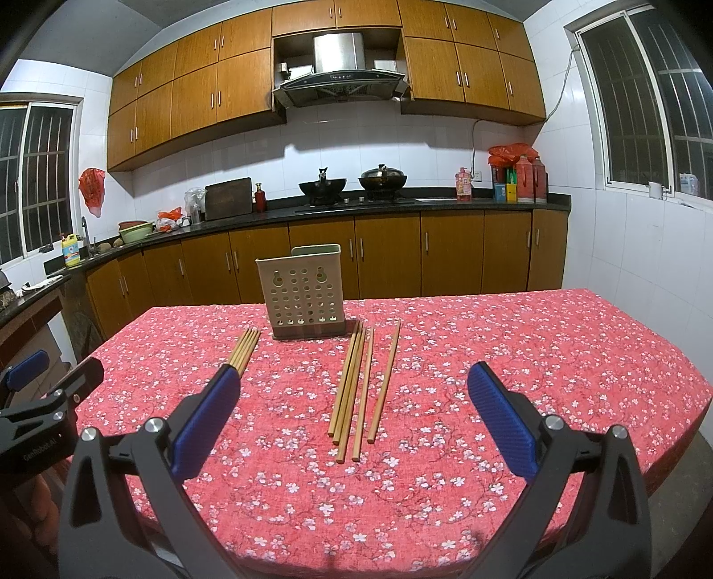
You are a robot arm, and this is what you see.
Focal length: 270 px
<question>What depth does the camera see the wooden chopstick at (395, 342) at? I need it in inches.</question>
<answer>16.7 inches.</answer>
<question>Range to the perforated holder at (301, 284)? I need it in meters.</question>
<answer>0.425 meters.</answer>
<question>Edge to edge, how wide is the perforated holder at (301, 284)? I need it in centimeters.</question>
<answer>12.8 centimeters.</answer>
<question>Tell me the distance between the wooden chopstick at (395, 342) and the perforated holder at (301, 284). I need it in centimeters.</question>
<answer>17.4 centimeters.</answer>
